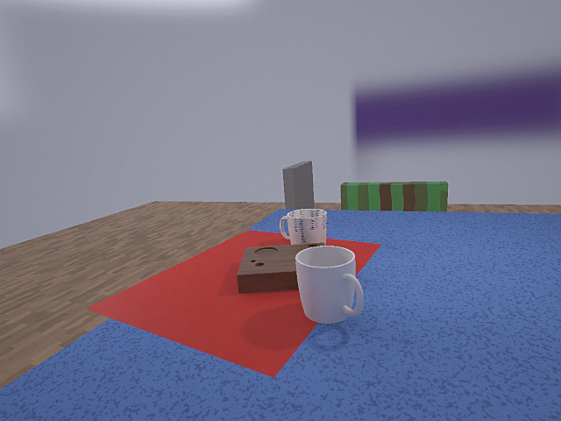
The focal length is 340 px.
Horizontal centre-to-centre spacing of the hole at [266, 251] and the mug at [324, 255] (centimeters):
22.4cm
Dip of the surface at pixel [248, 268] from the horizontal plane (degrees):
0°
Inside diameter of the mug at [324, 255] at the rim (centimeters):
8.7cm
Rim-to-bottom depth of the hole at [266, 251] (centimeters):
0.4cm
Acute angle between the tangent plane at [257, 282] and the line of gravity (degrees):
0°
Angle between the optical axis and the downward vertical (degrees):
77°
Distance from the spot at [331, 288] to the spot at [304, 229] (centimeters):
30.0cm
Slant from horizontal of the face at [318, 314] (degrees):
79°
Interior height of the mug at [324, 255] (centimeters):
9.0cm
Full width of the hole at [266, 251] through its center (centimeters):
5.1cm
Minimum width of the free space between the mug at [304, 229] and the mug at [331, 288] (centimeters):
20.5cm
